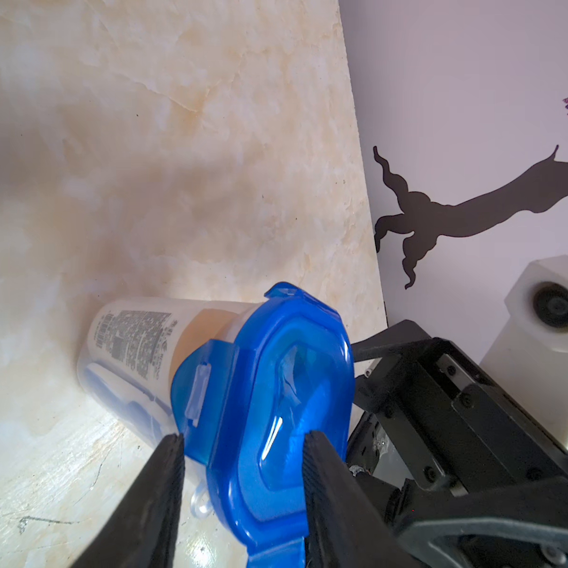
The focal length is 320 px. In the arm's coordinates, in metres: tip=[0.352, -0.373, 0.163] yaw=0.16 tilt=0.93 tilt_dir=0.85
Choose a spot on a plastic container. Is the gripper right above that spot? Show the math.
Plastic container: at (127, 398)
Going straight down, the gripper lands at: (237, 450)
Gap right in the image ≈ 0.003 m
Gap up in the image ≈ -0.001 m
Image right, in the arm's axes = (cos(yaw), sin(yaw)) = (cos(0.16), sin(0.16)) = (0.987, 0.159)
Image up, in the arm's axes = (-sin(yaw), cos(yaw)) = (-0.159, 0.987)
Move = gap right · image right + gap up · image up = 0.003 · (0.987, 0.159) + (-0.001) · (-0.159, 0.987) = (0.003, -0.001) m
Goal = tip + move = (0.352, -0.373) + (0.003, -0.001) = (0.355, -0.374) m
Length of the move = √(0.003² + (-0.001)²) = 0.003 m
Lined up (within 0.02 m)? 0.003 < 0.02, so yes
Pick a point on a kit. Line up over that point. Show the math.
Kit: at (127, 339)
Going straight down, the gripper lands at: (237, 450)
Gap right in the image ≈ 0.006 m, ignoring height (the point only appears left of the landing spot because of the viewpoint)
Gap up in the image ≈ 0.023 m
Image right, in the arm's axes = (cos(yaw), sin(yaw)) = (cos(0.16), sin(0.16)) = (0.987, 0.159)
Image up, in the arm's axes = (-sin(yaw), cos(yaw)) = (-0.159, 0.987)
Move = gap right · image right + gap up · image up = 0.006 · (0.987, 0.159) + 0.023 · (-0.159, 0.987) = (0.002, 0.024) m
Goal = tip + move = (0.352, -0.373) + (0.002, 0.024) = (0.354, -0.349) m
Length of the move = √(0.002² + 0.024²) = 0.024 m
Already lined up (within 0.02 m)? 0.024 ≥ 0.02, so no
